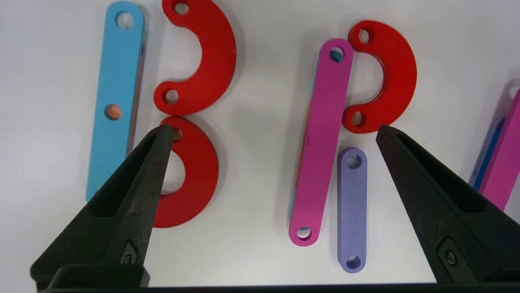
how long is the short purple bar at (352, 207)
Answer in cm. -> 8.8
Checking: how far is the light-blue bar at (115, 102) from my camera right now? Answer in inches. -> 5.8
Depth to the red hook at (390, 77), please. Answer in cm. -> 16.2
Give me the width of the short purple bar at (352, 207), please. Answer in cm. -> 2.0
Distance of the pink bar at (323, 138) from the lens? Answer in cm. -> 16.0
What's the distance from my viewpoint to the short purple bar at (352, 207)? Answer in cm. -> 17.4
